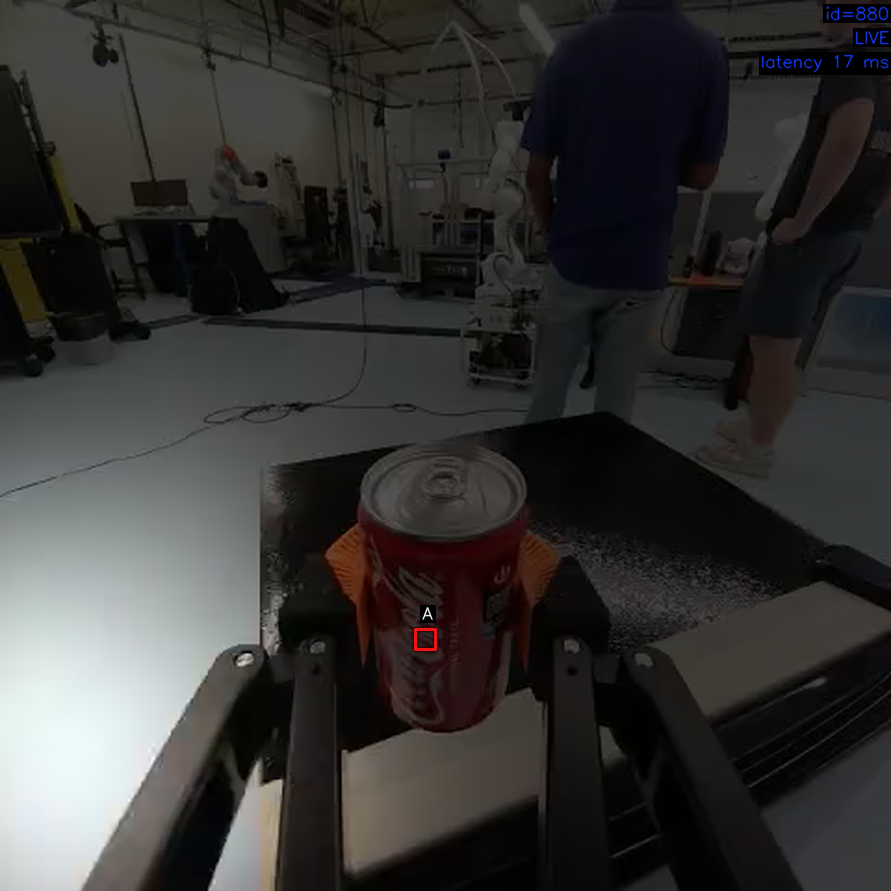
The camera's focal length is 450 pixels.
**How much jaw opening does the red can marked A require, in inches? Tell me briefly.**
About 1.9 inches across.

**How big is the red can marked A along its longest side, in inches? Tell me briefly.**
It's 4.5 inches long.

